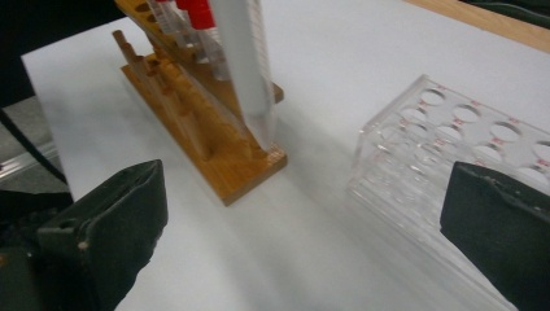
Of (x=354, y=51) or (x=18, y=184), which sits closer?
(x=354, y=51)

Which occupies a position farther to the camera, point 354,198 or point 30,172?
point 30,172

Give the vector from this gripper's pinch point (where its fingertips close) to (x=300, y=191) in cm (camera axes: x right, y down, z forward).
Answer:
(1.3, 2.4, 12.7)

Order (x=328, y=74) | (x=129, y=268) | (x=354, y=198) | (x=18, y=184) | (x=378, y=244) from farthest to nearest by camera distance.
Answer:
(x=18, y=184) > (x=328, y=74) > (x=354, y=198) > (x=378, y=244) > (x=129, y=268)

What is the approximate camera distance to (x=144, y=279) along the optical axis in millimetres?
204

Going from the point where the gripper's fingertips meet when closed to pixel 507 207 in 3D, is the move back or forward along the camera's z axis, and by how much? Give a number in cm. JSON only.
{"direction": "back", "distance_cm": 4.6}

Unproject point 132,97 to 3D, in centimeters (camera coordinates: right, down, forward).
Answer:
(-16.7, -6.8, 33.2)

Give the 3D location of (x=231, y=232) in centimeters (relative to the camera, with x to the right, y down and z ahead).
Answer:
(-3.4, 6.1, 22.1)

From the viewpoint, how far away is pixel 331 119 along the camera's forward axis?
28.7 centimetres

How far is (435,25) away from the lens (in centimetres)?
38.1

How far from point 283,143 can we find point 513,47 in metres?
0.311

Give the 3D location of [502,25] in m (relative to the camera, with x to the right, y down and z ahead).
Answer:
(0.329, -0.188, 0.404)

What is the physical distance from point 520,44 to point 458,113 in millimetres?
255

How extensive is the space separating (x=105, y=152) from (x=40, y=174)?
1.139m

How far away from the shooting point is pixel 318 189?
239 millimetres

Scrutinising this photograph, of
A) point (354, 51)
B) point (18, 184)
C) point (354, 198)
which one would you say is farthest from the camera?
point (18, 184)

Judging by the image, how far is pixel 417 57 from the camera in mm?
341

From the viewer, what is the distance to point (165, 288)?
19.9cm

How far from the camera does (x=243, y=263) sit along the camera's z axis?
0.676ft

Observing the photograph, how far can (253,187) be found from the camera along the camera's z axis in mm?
241

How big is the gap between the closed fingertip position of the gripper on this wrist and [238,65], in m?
0.046

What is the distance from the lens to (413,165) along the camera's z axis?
16.6 centimetres

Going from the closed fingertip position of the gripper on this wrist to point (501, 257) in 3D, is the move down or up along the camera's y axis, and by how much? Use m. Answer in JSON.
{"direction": "down", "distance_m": 0.019}

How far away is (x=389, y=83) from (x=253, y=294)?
0.258 meters

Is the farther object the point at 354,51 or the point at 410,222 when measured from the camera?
the point at 354,51

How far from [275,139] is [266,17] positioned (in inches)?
9.67

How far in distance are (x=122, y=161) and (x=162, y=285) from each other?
13.3cm
